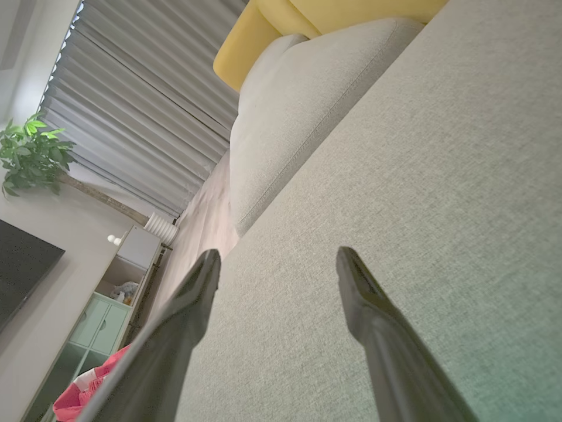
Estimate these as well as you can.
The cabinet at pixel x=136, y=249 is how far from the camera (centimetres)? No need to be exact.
279 cm.
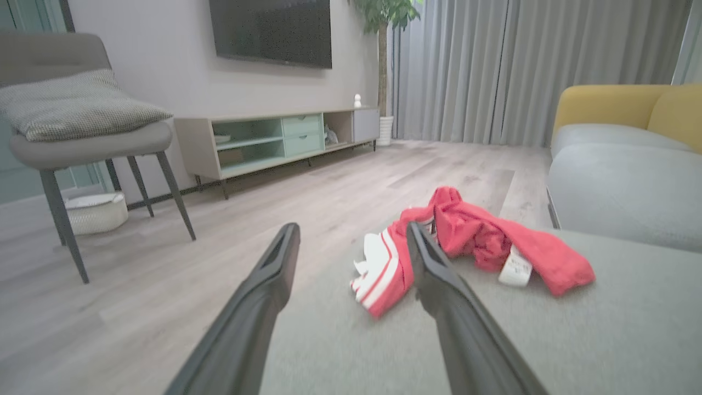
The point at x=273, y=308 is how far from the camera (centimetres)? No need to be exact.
8 cm.
